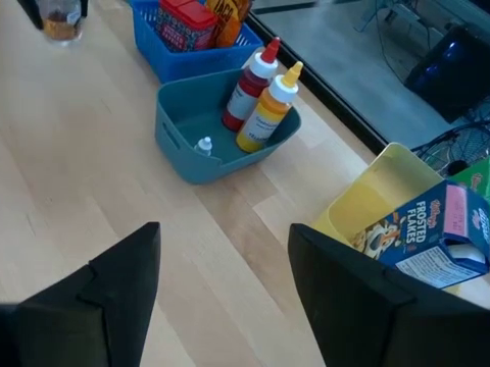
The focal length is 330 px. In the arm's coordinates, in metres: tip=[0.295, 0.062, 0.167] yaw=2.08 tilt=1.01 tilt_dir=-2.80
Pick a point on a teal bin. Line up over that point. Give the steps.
Teal bin: pixel (193, 98)
Spot straight below the gripper: (150, 342)
Error right in the picture: about 0.023 m
Error up in the picture: about 0.251 m
Picture right, in the arm's axes = (cos(yaw), sin(yaw)) = (cos(2.08), sin(2.08)) = (-0.487, 0.873)
Picture up, in the arm's axes = (-sin(yaw), cos(yaw)) = (-0.873, -0.487)
Move = error right * picture right + error up * picture up = 0.023 * (-0.487, 0.873) + 0.251 * (-0.873, -0.487) = (-0.230, -0.102) m
New position = tip + move = (0.295, 0.062) + (-0.230, -0.102) = (0.065, -0.040) m
Length of the move = sqrt((-0.230)^2 + (-0.102)^2) = 0.252 m
Lined up before the move (within 0.02 m)? 0.252 >= 0.02, so no
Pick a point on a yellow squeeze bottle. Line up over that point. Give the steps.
Yellow squeeze bottle: pixel (277, 96)
Spot straight below the gripper: (150, 342)
Error right in the picture: about 0.099 m
Error up in the picture: about 0.220 m
Picture right, in the arm's axes = (cos(yaw), sin(yaw)) = (cos(2.08), sin(2.08)) = (-0.487, 0.873)
Picture up, in the arm's axes = (-sin(yaw), cos(yaw)) = (-0.873, -0.487)
Move = error right * picture right + error up * picture up = 0.099 * (-0.487, 0.873) + 0.220 * (-0.873, -0.487) = (-0.240, -0.021) m
New position = tip + move = (0.295, 0.062) + (-0.240, -0.021) = (0.055, 0.041) m
Length of the move = sqrt((-0.240)^2 + (-0.021)^2) = 0.241 m
Lined up before the move (within 0.02 m)? 0.241 >= 0.02, so no
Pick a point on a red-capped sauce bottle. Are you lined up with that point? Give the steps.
Red-capped sauce bottle: pixel (258, 72)
Spot straight below the gripper: (150, 342)
Error right in the picture: about 0.082 m
Error up in the picture: about 0.251 m
Picture right, in the arm's axes = (cos(yaw), sin(yaw)) = (cos(2.08), sin(2.08)) = (-0.487, 0.873)
Picture up, in the arm's axes = (-sin(yaw), cos(yaw)) = (-0.873, -0.487)
Move = error right * picture right + error up * picture up = 0.082 * (-0.487, 0.873) + 0.251 * (-0.873, -0.487) = (-0.259, -0.051) m
New position = tip + move = (0.295, 0.062) + (-0.259, -0.051) = (0.036, 0.011) m
Length of the move = sqrt((-0.259)^2 + (-0.051)^2) = 0.264 m
Lined up (within 0.02 m)? 0.264 >= 0.02, so no
